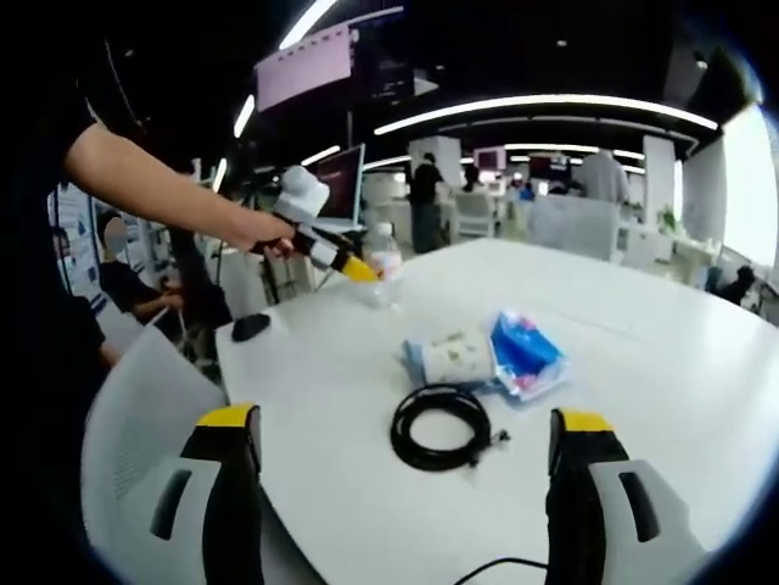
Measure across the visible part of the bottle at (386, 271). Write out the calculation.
Physical span ≈ 17.7 cm
Opposite edges: (382, 222), (389, 306)
Apparent span = √((389 − 382)² + (306 − 222)²) = 84 px
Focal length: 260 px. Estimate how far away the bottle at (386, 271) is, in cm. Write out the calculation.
Depth = focal length × physical span ÷ apparent span = 260 × 17.7 ÷ 84 = 54.8 cm
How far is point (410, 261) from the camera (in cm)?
87.5
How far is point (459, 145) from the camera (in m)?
5.257
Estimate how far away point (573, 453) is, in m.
0.061
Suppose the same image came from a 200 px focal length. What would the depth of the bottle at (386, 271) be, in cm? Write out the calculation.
Depth = focal length × physical span ÷ apparent span = 200 × 17.7 ÷ 84 = 42.1 cm
